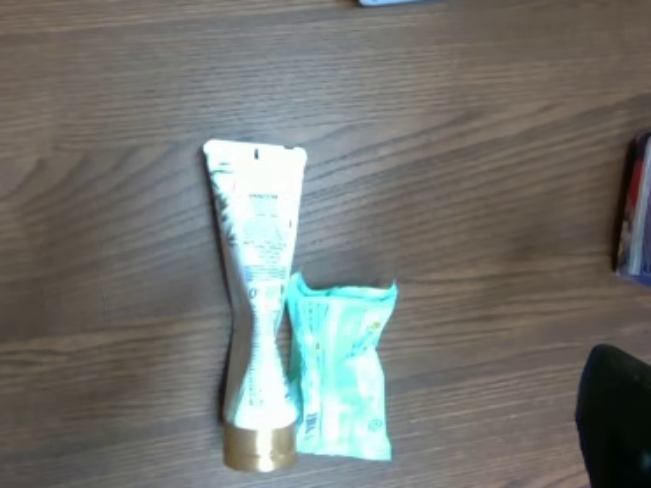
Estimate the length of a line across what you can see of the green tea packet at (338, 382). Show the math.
Real size ~ 11.5 cm
Edge pixels: (335, 454), (342, 289)
Apparent size = sqrt((342 - 335)**2 + (454 - 289)**2) = 165 px
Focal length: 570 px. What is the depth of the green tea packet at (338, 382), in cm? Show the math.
Depth = focal length * real size / apparent size = 570 * 11.5 / 165 = 39.7 cm
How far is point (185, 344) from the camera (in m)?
0.399
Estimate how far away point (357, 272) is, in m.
0.423
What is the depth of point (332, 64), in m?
0.434
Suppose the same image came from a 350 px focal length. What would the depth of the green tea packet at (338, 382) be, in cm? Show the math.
Depth = focal length * real size / apparent size = 350 * 11.5 / 165 = 24.4 cm
